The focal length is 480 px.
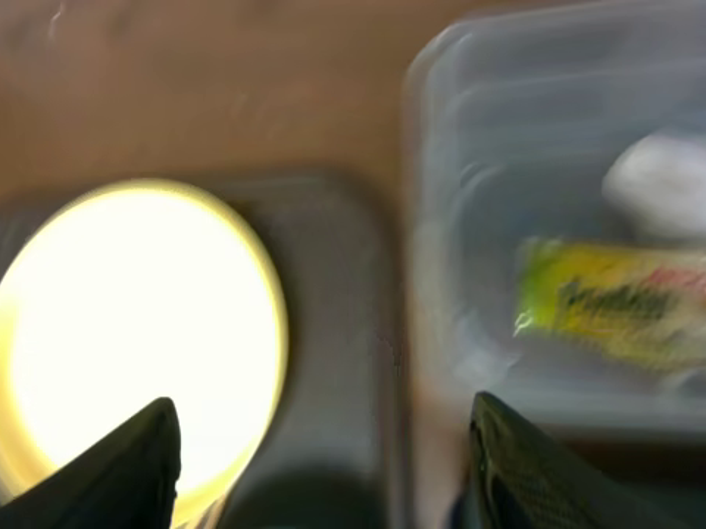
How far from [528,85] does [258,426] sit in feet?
0.649

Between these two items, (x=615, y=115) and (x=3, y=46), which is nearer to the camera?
(x=615, y=115)

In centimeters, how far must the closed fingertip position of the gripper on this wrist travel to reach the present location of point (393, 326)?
15.7

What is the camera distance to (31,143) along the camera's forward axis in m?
0.314

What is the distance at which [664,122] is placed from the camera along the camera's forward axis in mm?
240

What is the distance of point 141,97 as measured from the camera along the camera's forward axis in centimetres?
30.6

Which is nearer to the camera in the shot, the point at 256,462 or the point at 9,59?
the point at 256,462

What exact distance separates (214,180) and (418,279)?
0.448 feet

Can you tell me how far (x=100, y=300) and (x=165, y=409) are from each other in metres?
0.224

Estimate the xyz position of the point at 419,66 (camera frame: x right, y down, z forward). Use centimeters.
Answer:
(3.8, -11.4, 27.9)

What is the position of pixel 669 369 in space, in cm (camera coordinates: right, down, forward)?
(12.5, 4.2, 19.9)

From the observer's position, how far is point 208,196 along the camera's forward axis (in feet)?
0.924

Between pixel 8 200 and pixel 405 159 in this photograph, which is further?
pixel 8 200

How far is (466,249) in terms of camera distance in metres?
0.247

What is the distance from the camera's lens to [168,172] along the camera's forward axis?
0.955 ft

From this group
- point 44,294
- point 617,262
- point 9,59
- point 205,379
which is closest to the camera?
point 617,262

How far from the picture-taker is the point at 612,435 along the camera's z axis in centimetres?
22.4

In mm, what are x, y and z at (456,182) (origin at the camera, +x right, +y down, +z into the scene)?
(54, -43, 255)

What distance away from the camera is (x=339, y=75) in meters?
0.286

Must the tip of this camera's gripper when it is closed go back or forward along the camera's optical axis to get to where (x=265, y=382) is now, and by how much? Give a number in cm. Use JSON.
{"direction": "forward", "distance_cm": 14.6}

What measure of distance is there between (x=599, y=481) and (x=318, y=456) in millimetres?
196

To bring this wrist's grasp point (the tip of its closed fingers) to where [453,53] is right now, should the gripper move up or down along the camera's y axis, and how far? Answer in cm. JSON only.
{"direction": "up", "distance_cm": 11.0}

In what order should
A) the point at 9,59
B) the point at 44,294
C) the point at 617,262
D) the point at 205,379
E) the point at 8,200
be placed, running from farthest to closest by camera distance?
the point at 9,59 > the point at 8,200 > the point at 44,294 > the point at 205,379 > the point at 617,262

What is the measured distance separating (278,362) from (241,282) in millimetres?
48

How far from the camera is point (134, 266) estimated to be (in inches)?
10.84

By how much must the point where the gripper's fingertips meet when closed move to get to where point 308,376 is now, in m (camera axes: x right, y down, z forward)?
(-0.016, 0.025, 0.156)

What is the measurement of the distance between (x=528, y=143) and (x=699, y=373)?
128mm
